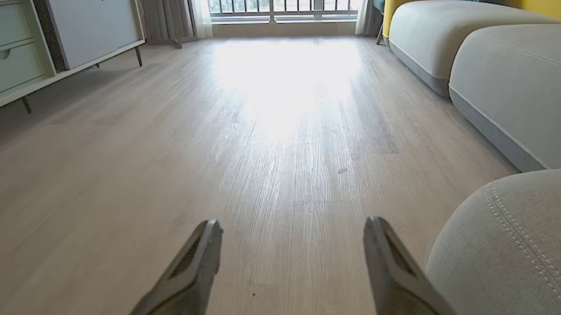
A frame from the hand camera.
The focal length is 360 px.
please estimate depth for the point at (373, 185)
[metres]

Close to 1.014 m.

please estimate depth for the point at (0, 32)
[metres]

Close to 1.349 m.

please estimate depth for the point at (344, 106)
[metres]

Close to 1.623 m.

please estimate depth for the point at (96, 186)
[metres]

Close to 1.083 m.

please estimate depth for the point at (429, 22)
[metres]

Close to 1.731 m.

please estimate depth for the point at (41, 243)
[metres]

Close to 0.858 m.

